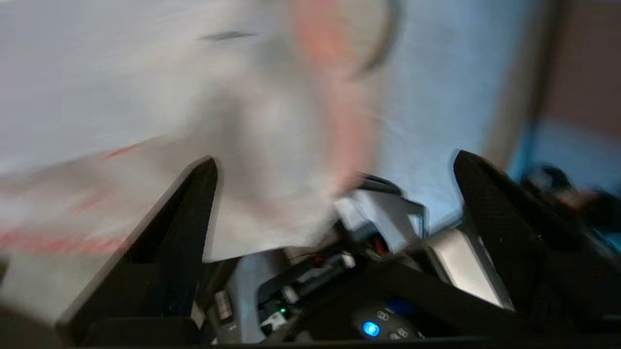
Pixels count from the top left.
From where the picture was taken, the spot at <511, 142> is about 1.130m away.
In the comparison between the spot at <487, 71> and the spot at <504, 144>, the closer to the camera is the spot at <487, 71>.
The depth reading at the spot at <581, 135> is 0.992m.
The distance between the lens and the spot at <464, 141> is 1.013m.
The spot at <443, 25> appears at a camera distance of 0.803m.
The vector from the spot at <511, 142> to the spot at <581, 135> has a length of 0.191m.
